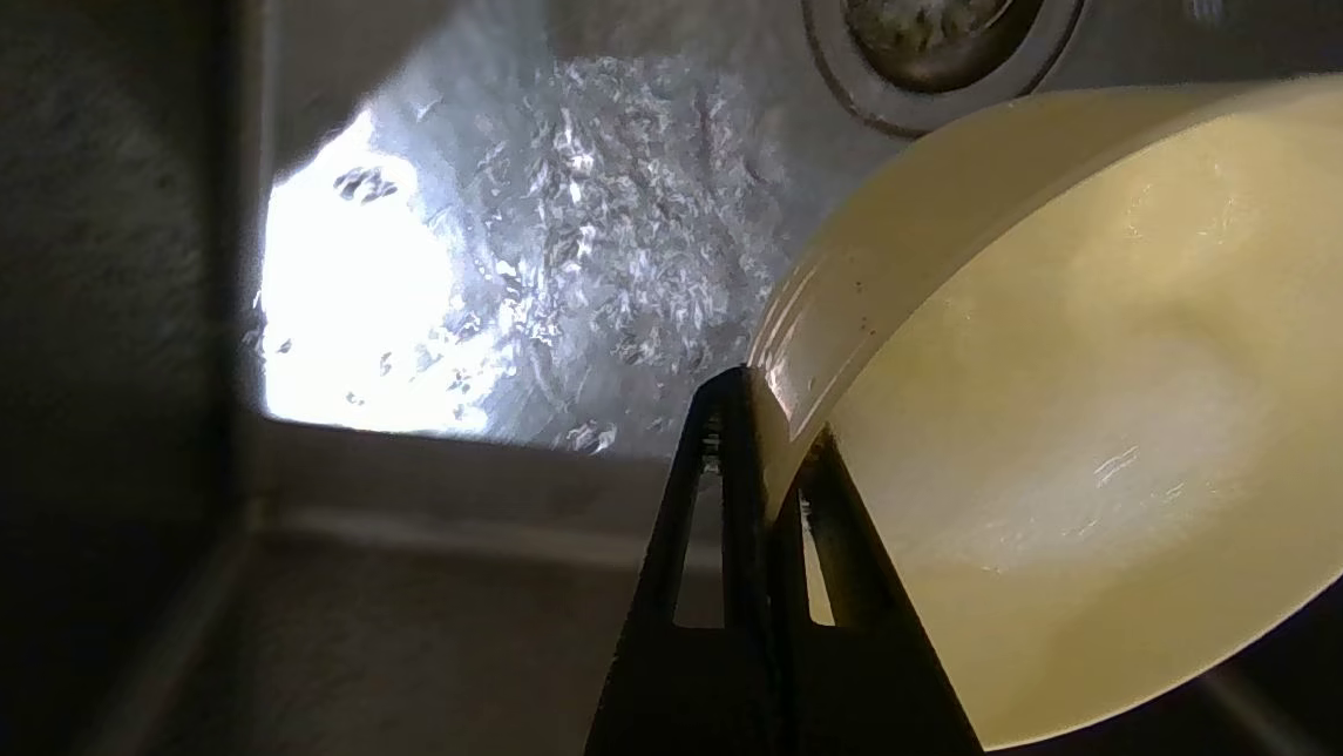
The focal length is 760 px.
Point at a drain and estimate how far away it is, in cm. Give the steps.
Position in the image: (923, 60)
Edge pixels: (820, 68), (1048, 68)
Apparent span = 1048 - 820 = 228 px
Real span ≈ 9.5 cm
Distance from the camera = focal length × real span / apparent span = 760 × 9.5 / 228 = 31.7 cm
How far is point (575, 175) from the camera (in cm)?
29.5
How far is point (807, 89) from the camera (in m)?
0.30
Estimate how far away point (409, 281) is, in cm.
30.0
